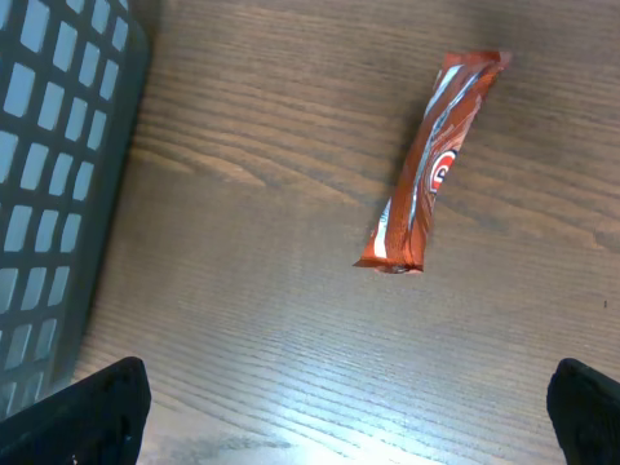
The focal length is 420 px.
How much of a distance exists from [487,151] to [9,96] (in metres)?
0.295

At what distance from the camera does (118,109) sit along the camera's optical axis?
32.9 cm

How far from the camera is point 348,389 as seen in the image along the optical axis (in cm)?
30.5

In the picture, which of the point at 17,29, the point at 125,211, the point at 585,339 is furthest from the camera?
the point at 125,211

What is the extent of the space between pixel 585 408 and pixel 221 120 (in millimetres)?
321

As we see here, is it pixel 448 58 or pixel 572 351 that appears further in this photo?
pixel 448 58

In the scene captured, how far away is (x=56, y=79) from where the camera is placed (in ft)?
0.851

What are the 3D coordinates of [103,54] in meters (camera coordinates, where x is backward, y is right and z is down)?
(-0.296, -0.139, -0.121)

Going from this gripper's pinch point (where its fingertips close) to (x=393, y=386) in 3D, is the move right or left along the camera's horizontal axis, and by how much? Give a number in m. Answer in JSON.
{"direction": "right", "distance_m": 0.053}

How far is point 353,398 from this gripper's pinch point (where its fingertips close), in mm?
228

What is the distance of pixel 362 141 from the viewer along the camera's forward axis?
32.0cm

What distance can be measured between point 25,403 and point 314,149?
26.6 centimetres

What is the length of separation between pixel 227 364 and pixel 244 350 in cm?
1.7

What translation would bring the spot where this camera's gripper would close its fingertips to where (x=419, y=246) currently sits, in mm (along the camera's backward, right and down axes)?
(-169, 63, -25)

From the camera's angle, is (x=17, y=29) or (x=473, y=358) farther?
(x=473, y=358)

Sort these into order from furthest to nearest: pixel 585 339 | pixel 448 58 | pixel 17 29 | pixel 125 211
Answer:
pixel 125 211
pixel 448 58
pixel 585 339
pixel 17 29

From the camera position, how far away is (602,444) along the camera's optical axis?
7.4 centimetres

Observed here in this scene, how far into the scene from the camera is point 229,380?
32.5 cm

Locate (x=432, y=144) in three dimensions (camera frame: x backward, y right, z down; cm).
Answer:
(-27.9, 8.3, -6.0)

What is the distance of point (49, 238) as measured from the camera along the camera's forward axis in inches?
11.08

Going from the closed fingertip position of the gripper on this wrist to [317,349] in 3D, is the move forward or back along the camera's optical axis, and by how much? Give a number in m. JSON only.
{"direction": "forward", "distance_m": 0.218}

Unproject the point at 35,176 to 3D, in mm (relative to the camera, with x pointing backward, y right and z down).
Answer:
(-259, -160, -33)

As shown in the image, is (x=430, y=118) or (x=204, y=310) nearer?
(x=430, y=118)

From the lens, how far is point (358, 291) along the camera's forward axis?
31.0 centimetres

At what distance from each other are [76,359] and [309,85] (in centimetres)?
28.7

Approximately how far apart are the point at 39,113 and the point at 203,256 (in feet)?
0.465

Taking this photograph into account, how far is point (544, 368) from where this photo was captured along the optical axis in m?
0.278
